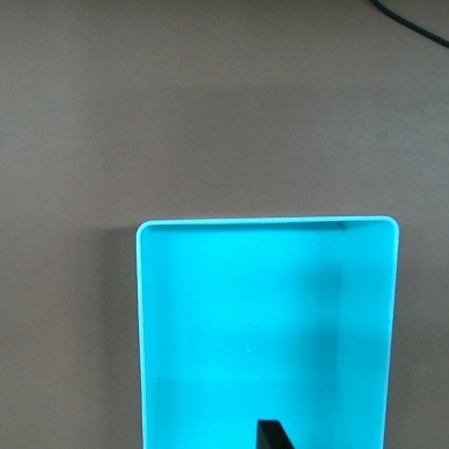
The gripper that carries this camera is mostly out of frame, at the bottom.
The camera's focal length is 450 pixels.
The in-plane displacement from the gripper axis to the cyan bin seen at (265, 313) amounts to 138 mm right and 37 mm down.
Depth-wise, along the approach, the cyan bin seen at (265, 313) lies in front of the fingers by 356 mm.
